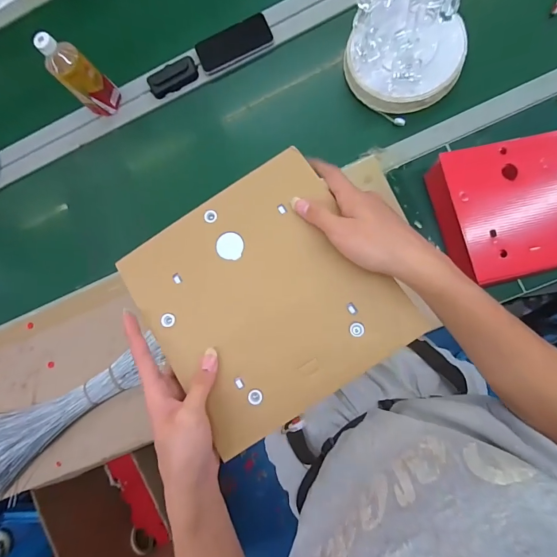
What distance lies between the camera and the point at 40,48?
58.4 cm

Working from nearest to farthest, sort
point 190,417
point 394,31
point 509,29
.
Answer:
point 190,417 < point 394,31 < point 509,29

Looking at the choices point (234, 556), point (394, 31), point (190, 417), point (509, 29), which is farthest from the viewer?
point (509, 29)

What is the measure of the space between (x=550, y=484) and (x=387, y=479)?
0.313 feet

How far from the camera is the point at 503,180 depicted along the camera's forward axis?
0.612 metres

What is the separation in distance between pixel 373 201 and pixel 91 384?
0.630 meters

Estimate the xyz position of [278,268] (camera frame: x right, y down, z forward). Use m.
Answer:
(-0.001, -0.010, 0.347)

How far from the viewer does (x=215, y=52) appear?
0.738 metres

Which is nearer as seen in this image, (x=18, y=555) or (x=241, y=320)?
(x=241, y=320)

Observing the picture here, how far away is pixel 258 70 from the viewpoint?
87.3cm

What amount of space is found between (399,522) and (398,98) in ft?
2.203

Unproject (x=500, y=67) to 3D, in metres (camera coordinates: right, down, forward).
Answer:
(0.430, -0.410, 0.693)

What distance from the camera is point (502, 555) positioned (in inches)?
6.63

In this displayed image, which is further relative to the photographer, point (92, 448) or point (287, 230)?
point (92, 448)

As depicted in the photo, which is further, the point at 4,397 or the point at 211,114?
the point at 211,114

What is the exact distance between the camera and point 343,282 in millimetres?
351

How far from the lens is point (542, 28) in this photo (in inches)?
27.39

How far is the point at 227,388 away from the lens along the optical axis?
1.059 ft

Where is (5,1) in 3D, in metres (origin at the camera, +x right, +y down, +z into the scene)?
(-0.659, -0.666, 0.823)

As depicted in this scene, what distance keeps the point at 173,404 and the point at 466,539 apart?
0.221 metres

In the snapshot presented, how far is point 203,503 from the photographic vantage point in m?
0.292

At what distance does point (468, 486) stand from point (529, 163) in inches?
24.30

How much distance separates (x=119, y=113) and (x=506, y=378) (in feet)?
2.768
